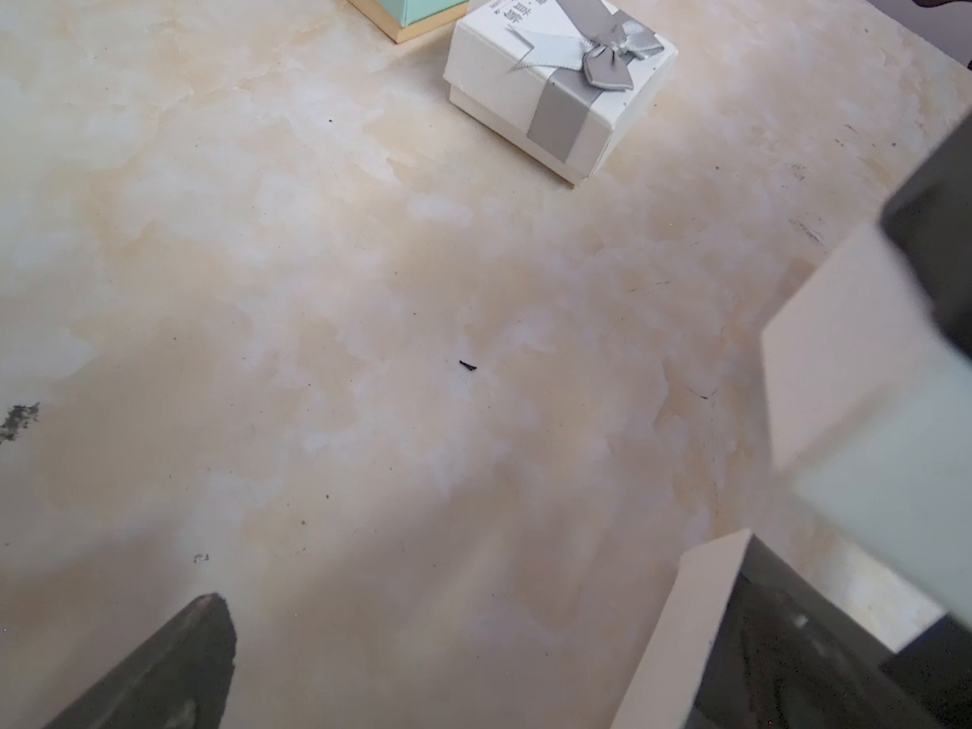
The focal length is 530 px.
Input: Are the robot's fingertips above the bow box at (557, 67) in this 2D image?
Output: no
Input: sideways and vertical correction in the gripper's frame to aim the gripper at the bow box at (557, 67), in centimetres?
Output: 2.9 cm to the right and 7.7 cm up
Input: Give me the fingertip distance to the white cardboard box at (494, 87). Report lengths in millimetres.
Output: 187 mm
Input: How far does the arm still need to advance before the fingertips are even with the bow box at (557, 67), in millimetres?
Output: 166 mm
